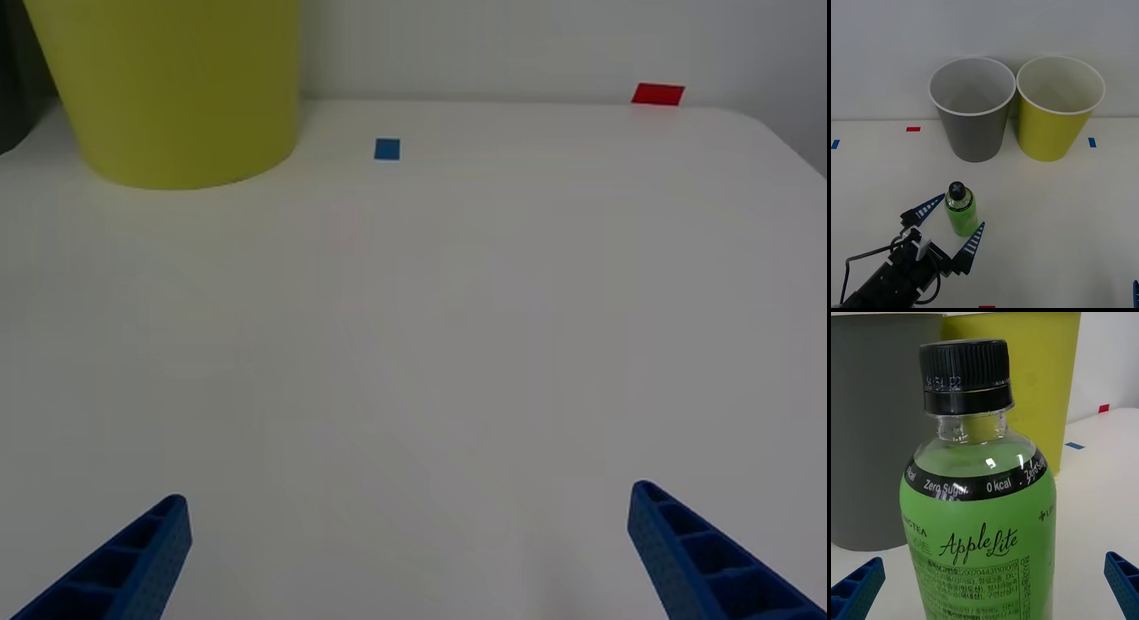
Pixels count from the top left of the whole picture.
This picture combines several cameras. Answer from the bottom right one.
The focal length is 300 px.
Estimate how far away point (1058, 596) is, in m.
0.259
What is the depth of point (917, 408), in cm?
28.3
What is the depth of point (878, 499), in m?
0.300
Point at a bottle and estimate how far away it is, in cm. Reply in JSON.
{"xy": [979, 554], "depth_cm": 10.0}
